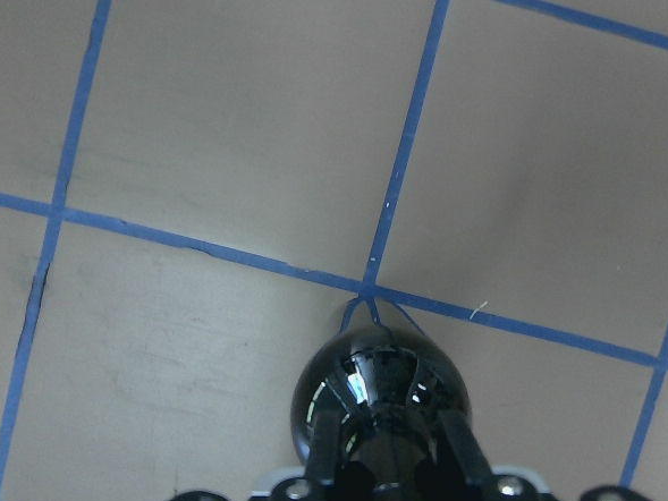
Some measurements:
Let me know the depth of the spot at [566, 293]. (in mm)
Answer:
402mm.
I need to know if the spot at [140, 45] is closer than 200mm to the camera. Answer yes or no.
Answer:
No.
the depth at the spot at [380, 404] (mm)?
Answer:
181mm.
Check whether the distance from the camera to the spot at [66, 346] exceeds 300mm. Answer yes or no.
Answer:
Yes.
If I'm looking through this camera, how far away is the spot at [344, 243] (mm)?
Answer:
401mm.
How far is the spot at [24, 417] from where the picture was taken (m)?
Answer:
0.411m.
